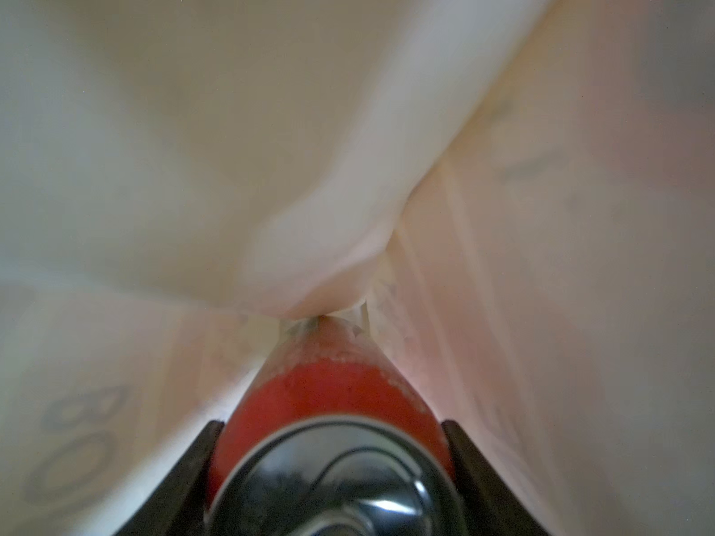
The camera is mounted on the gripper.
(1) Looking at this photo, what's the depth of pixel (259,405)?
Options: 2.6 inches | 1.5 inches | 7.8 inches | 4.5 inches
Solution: 2.6 inches
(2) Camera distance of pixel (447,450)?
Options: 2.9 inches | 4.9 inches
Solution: 2.9 inches
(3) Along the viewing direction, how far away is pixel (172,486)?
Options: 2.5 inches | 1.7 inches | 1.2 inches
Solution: 2.5 inches
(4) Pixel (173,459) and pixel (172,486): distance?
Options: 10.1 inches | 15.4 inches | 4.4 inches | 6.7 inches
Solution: 4.4 inches
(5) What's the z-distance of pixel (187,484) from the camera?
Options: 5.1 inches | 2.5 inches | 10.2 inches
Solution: 2.5 inches
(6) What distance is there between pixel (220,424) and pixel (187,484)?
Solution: 0.9 inches.
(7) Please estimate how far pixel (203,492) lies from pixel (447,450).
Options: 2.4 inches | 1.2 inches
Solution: 2.4 inches
